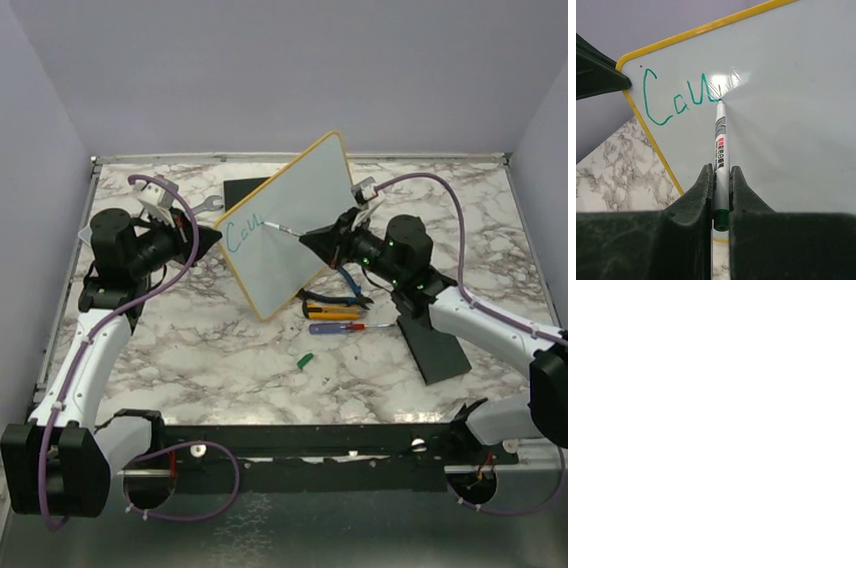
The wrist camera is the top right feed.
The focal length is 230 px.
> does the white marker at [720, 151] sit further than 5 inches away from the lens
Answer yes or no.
Yes.
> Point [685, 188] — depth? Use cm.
29.6 centimeters.
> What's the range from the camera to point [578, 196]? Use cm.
56.5 centimeters.
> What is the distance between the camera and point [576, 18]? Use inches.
20.8 inches.
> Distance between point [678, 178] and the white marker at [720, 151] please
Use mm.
151 millimeters.
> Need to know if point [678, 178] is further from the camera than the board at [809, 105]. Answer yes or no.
Yes.
